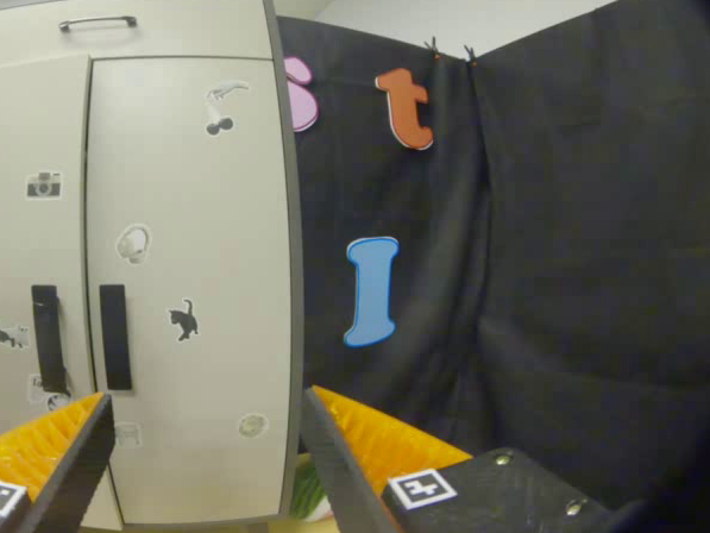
Query: 90 centimetres: is the spot at (115, 133) farther than that from the camera? Answer in JSON.
Result: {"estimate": false}
Query: Can you estimate how far the cabinet at pixel (154, 194) is from the spot at (349, 396) (centimeters)? Answer in JSON.
Result: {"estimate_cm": 83.7}
Query: Does the camera see the cabinet at pixel (154, 194) from a shorter distance than the spot at (349, 160)? Answer in JSON.
Result: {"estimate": true}
Query: So how much further back is the spot at (459, 56) than the spot at (55, 397), then (centimeters)? Answer in JSON.
Result: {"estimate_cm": 97.2}
Query: Along the viewing direction, how far away is the spot at (226, 74) (centimeters)? Answer in JSON.
Result: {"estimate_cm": 43.1}
Query: between the spot at (303, 123) and the spot at (349, 396) which is further from camera
Answer in JSON.
Result: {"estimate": "spot at (349, 396)"}
Query: Say how far the spot at (226, 74) is from the spot at (303, 123). (Unit: centimeters) Answer in JSON.
Result: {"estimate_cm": 44.2}
